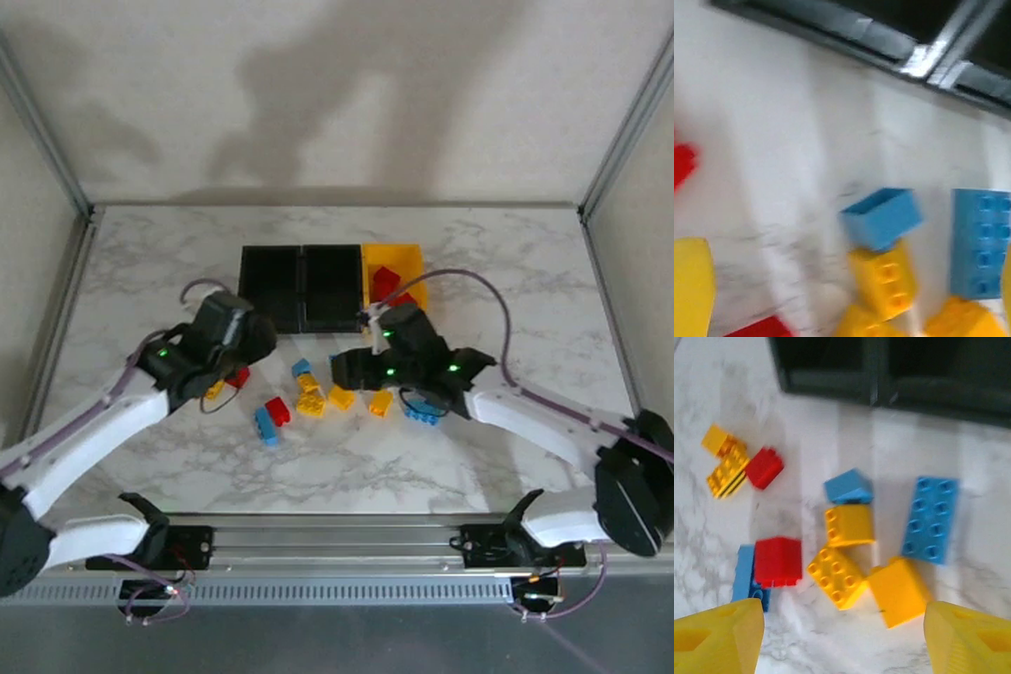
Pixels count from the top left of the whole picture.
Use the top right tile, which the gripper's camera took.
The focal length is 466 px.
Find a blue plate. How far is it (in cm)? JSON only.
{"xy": [982, 241], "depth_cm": 27.1}
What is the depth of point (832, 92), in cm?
26.7
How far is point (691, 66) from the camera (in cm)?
23.7
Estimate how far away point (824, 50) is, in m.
0.268
